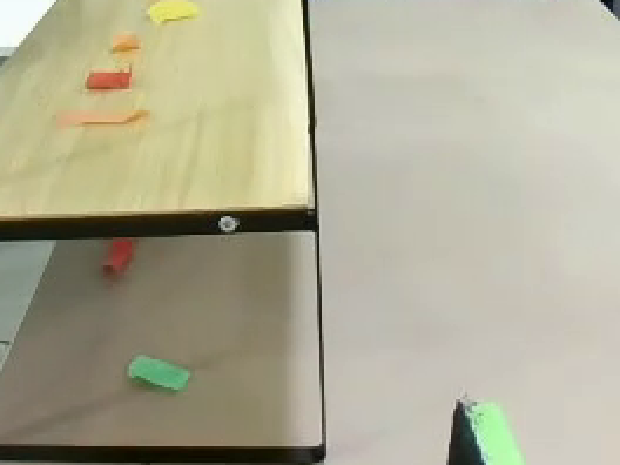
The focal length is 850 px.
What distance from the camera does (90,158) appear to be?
0.405 metres

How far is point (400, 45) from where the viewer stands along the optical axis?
94.9cm

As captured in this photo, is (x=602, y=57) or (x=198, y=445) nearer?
(x=198, y=445)

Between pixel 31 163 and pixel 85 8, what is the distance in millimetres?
253

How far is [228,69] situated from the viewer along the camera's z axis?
495 mm

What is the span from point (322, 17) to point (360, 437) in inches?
27.21

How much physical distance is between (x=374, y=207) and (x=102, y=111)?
27.3 cm

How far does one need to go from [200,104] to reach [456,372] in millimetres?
220

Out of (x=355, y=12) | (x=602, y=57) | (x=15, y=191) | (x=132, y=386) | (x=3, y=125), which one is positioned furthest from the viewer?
(x=355, y=12)

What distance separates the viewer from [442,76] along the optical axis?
878mm

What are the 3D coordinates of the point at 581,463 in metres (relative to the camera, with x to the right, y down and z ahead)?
(0.151, 0.126, 0.442)

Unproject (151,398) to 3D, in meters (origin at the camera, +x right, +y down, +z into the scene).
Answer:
(-0.092, 0.099, 0.492)

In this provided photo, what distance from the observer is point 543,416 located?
473 millimetres

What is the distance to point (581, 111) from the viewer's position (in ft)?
2.633

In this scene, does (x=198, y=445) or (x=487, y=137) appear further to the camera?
(x=487, y=137)

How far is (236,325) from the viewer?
0.550 metres

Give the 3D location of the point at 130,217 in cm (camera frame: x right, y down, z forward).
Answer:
(-7.7, -0.6, 36.0)

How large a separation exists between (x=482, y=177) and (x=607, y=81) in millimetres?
257

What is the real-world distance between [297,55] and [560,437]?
271 millimetres

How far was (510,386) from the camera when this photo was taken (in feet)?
1.622

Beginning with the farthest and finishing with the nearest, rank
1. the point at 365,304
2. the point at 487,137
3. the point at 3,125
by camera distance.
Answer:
the point at 487,137 → the point at 365,304 → the point at 3,125

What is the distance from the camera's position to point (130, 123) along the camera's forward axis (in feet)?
1.423

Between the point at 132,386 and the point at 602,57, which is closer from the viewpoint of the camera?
the point at 132,386
